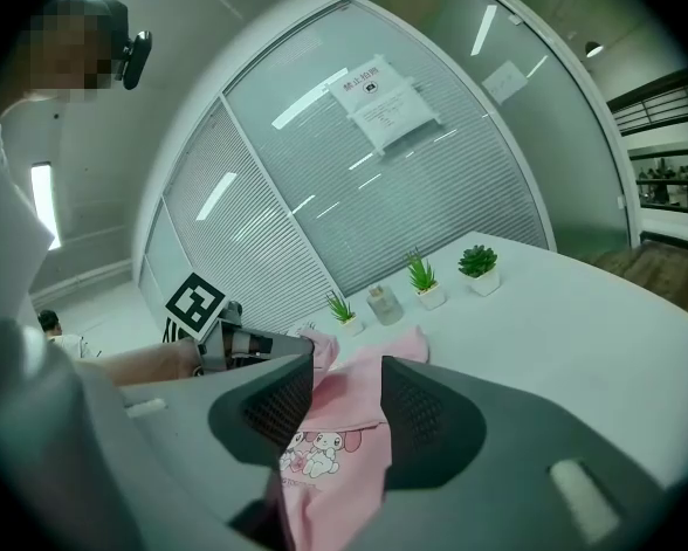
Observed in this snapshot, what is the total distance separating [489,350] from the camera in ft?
0.596

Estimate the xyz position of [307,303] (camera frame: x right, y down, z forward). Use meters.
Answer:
(-0.218, 0.166, 1.027)

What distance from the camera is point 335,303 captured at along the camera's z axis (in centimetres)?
47.2

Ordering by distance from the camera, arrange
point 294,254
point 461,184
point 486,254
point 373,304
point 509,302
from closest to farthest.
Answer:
point 509,302 < point 486,254 < point 373,304 < point 461,184 < point 294,254

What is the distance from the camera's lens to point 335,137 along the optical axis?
2.349 ft

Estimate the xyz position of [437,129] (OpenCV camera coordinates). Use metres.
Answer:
(0.410, -0.648, 0.588)

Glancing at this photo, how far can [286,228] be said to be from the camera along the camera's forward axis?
0.918 m

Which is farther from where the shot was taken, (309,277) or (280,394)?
(309,277)

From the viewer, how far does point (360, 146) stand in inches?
27.72

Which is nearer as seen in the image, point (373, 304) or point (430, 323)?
point (430, 323)

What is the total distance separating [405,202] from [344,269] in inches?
17.21

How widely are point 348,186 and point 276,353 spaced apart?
2.563 ft

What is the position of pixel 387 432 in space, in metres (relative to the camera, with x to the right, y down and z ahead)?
(0.049, 0.180, 0.161)

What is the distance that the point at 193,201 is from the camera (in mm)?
1071

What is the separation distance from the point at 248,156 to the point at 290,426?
1220mm

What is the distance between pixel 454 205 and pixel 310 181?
27.24 inches

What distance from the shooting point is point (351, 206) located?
802 mm

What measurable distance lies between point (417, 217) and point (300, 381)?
0.807 meters

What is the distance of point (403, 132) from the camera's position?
0.623 meters

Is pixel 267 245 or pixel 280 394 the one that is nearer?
pixel 280 394

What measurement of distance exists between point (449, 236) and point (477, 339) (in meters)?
0.643

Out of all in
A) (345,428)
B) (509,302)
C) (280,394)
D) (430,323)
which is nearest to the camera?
(280,394)

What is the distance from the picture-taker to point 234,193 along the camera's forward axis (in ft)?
3.094
